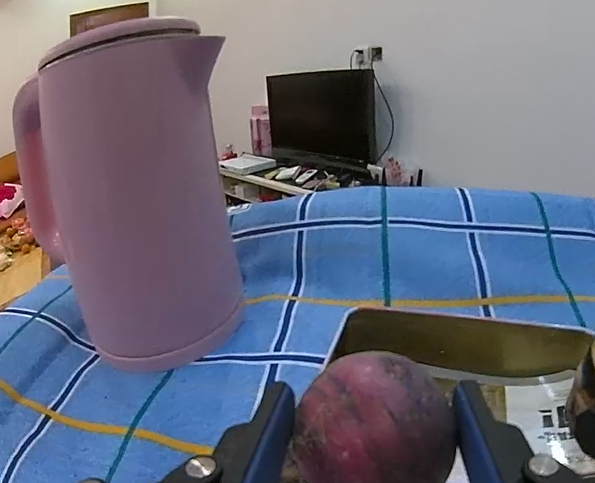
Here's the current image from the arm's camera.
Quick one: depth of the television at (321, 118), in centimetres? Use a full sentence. The distance between the lens and the television at (321, 118) is 189.1 cm.
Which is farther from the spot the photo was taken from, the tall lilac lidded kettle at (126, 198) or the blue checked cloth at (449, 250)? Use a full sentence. Measured from the camera, the farther of the tall lilac lidded kettle at (126, 198) and the blue checked cloth at (449, 250) is the blue checked cloth.
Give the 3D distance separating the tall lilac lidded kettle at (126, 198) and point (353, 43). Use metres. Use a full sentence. As the crow flies, the tall lilac lidded kettle at (126, 198) to point (353, 43) is 1.840 m.
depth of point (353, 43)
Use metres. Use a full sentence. Seen from the camera, point (353, 43) lies at a depth of 1.759 m.
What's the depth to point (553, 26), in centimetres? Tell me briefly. The camera is separated from point (553, 26) by 101.8 cm.
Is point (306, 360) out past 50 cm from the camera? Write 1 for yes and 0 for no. 0
